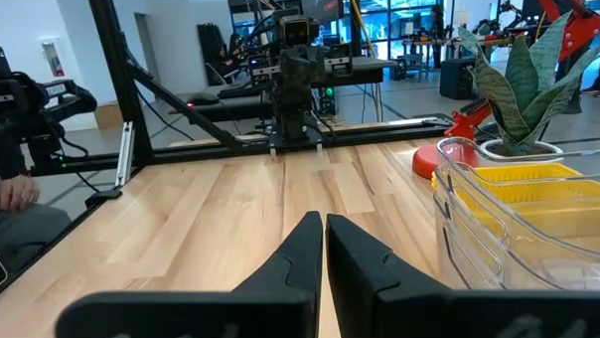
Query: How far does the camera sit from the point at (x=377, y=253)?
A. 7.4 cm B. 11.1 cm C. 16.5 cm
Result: A. 7.4 cm
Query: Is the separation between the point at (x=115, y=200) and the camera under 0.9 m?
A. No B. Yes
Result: B. Yes
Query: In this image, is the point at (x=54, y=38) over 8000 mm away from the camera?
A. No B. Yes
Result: A. No
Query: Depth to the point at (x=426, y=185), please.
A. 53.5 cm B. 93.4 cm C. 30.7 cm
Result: A. 53.5 cm
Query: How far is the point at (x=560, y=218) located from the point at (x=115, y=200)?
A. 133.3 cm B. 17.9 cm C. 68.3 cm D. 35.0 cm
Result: C. 68.3 cm
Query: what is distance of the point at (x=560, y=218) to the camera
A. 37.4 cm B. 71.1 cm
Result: A. 37.4 cm
